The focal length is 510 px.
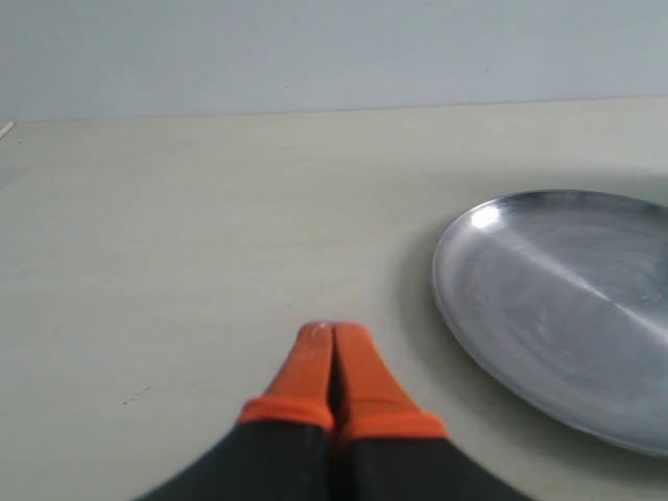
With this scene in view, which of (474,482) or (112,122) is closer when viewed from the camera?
(474,482)

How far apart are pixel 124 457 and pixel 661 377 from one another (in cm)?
31.8

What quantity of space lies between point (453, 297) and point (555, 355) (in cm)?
7.5

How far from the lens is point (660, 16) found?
0.617 m

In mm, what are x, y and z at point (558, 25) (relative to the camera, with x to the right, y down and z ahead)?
(270, -240, 617)

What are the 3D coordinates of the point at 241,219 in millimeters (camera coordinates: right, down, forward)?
(-82, -7, 467)

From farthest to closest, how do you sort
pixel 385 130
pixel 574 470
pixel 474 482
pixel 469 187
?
pixel 385 130
pixel 469 187
pixel 574 470
pixel 474 482

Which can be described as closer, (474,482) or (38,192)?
(474,482)

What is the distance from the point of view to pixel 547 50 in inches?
25.00

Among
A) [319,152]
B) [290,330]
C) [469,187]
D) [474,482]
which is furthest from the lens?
[319,152]

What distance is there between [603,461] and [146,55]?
0.591m

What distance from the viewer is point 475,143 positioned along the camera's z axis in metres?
0.582

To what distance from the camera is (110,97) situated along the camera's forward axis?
0.637 metres

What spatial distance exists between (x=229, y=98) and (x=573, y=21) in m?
0.425

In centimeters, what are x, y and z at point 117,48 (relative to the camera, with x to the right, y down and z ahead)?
(-24.9, -20.7, 60.2)

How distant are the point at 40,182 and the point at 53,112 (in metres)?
0.159

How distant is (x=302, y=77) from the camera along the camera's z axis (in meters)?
0.636

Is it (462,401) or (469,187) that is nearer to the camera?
(462,401)

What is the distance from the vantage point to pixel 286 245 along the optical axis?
0.433m

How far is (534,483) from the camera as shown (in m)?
0.265

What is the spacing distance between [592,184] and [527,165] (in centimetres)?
6.4

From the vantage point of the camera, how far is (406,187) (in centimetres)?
50.7

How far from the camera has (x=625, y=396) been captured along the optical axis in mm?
307
